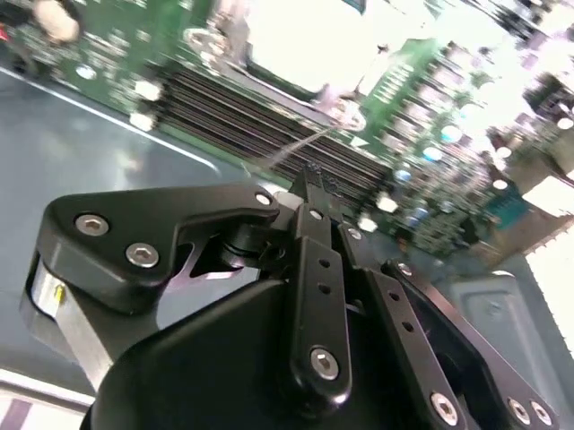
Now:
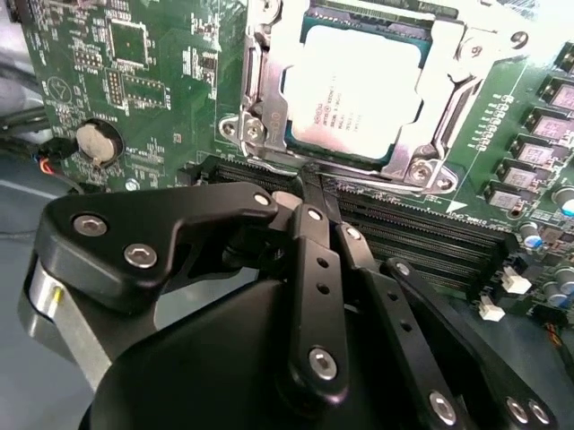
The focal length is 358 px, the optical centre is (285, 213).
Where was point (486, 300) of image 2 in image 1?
[364, 215]
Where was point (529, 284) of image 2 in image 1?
[395, 205]
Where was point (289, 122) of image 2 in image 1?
[249, 45]
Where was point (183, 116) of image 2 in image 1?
[153, 16]
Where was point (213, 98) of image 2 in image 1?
[186, 7]
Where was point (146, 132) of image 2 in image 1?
[111, 22]
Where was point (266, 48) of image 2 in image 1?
out of view
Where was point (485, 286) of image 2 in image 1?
[365, 203]
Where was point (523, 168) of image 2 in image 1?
[407, 121]
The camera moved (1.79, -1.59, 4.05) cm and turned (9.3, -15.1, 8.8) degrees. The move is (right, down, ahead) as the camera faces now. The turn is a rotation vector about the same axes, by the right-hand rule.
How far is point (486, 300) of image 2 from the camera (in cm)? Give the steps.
In image 1: (364, 215)
Lens distortion: small
Corrected for the turn = (364, 215) rotated by (-9.3, 15.1, -8.8) degrees = (477, 256)
Parallax in y = 256 - 300 = -44 px
Pixels from centre = 256 - 213 = 43 px
Depth = (focal length * move down - pixels from centre * move ahead) / parallax = (358 * (-1.59) - 43 * 4.05) / (-44) = (-569.22 - 174.15) / (-44) = -743.37 / (-44) = 16.9 cm
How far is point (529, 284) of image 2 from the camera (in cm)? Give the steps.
In image 1: (395, 205)
Lens distortion: small
Corrected for the turn = (395, 205) rotated by (-9.3, 15.1, -8.8) degrees = (513, 239)
Parallax in y = 239 - 284 = -45 px
Pixels from centre = 239 - 213 = 26 px
Depth = (focal length * move down - pixels from centre * move ahead) / parallax = (358 * (-1.59) - 26 * 4.05) / (-45) = (-569.22 - 105.3) / (-45) = -674.52 / (-45) = 15.0 cm
